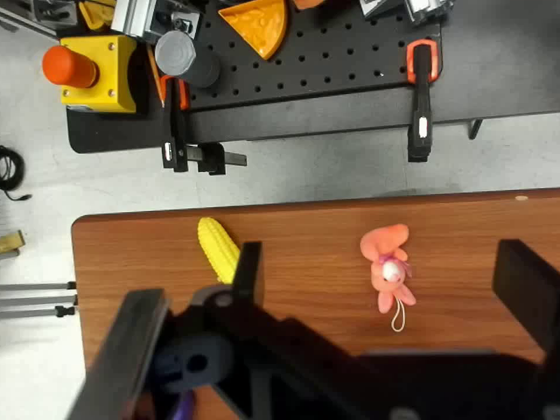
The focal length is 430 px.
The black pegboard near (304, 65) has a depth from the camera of 0.450 m.
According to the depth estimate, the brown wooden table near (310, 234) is 0.452 m from the camera.
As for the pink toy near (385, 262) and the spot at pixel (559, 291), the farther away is the pink toy near (385, 262).
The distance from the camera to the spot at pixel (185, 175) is 1.430 m.
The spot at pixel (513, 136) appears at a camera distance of 1.091 m.
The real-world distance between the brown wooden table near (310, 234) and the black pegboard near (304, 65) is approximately 0.178 m.
